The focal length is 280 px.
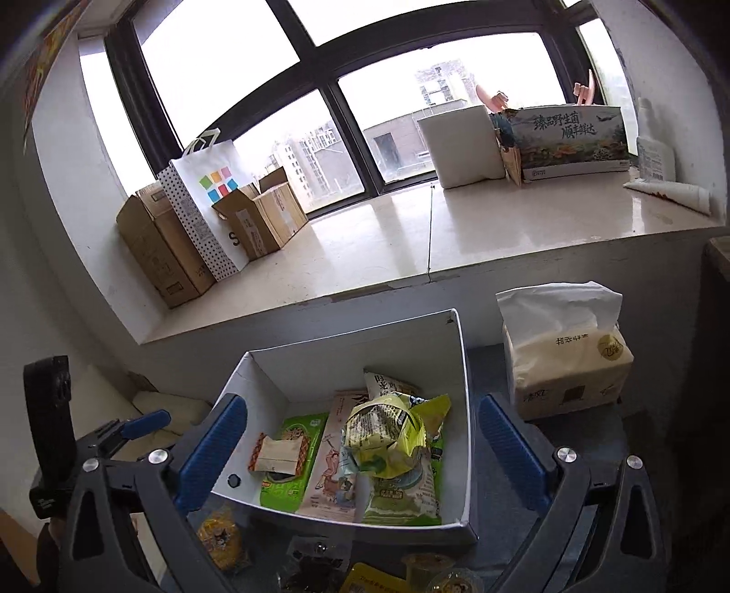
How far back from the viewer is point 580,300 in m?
0.193

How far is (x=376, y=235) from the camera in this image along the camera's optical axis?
1.697 feet

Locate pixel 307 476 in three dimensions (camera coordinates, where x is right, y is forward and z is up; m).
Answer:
(-0.062, 0.290, -0.191)

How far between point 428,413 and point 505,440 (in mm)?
148

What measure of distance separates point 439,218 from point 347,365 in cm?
30.5

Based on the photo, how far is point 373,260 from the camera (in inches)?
16.71

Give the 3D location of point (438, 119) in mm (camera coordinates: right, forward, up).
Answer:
(170, 486, 426)

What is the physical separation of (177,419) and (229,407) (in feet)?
3.082

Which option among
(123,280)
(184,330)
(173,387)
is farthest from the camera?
(173,387)

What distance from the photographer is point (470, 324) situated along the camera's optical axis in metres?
0.355

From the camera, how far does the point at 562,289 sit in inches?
8.07

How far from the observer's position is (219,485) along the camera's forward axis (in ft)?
0.868

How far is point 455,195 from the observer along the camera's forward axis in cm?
53.9

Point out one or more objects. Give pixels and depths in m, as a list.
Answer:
- tissue pack [566, 370]: 0.203 m

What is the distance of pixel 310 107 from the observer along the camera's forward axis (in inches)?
27.10

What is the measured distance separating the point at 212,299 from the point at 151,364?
43.2 centimetres

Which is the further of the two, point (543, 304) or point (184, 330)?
point (184, 330)

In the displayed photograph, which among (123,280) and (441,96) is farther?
(123,280)
